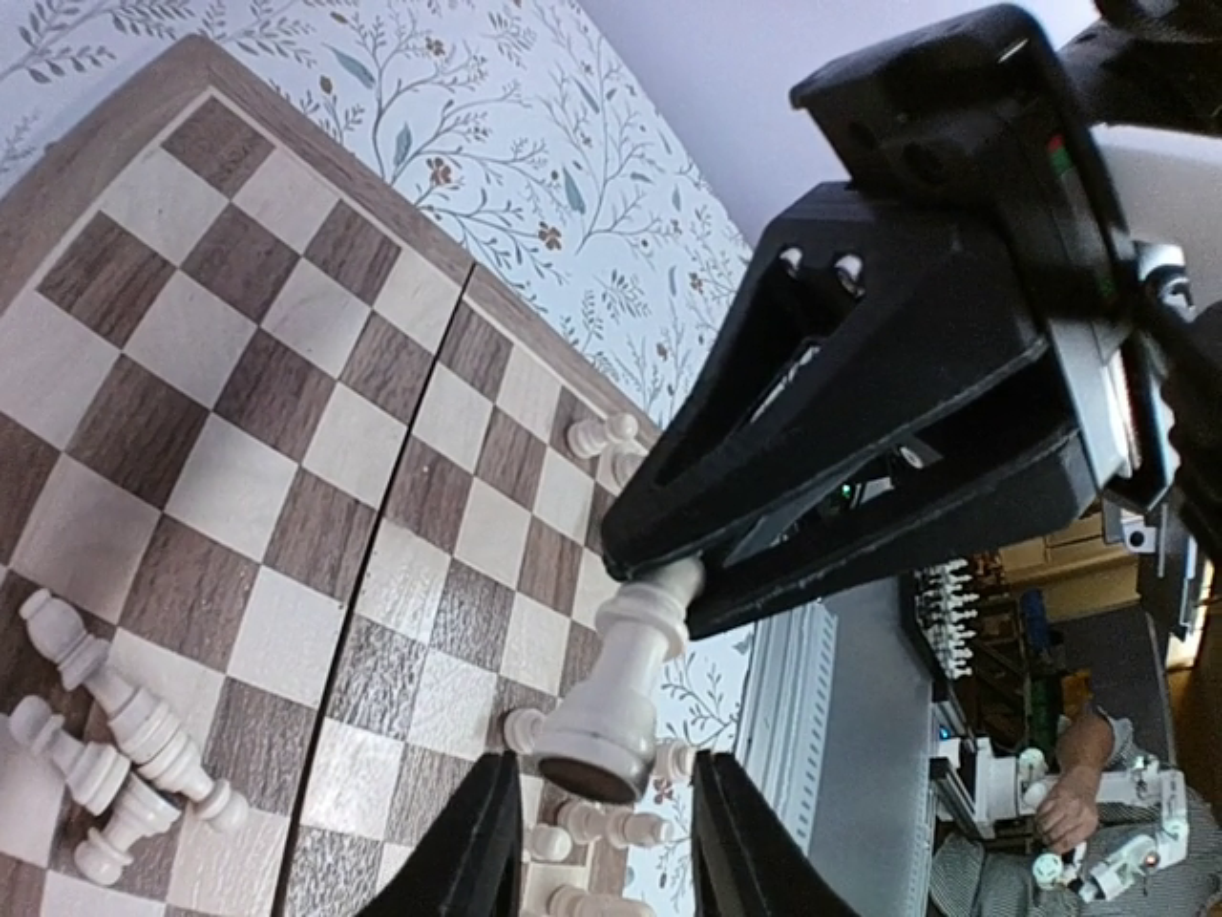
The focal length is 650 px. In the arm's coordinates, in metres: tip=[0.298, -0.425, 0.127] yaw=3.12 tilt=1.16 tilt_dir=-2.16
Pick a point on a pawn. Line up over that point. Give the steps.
Pawn: pixel (592, 438)
Spot straight below the gripper: (608, 779)
Offset right in the picture ~ 0.096 m (measured parallel to the ground, though from here the point appears left of the landing spot)
Offset up in the picture ~ 0.122 m
Picture right, in the arm's axes = (cos(yaw), sin(yaw)) = (cos(3.12), sin(3.12)) = (-1.000, 0.022)
Picture up, in the arm's axes = (-sin(yaw), cos(yaw)) = (-0.022, -1.000)
Move = offset right * picture right + offset up * picture up = 0.096 * (-1.000, 0.022) + 0.122 * (-0.022, -1.000) = (-0.099, -0.120) m
Target = tip + move = (0.298, -0.425) + (-0.099, -0.120) = (0.199, -0.545) m
Distance to move = sqrt((-0.099)**2 + (-0.120)**2) = 0.156 m
Lined up before the move (within 0.02 m)? 0.156 >= 0.02, so no
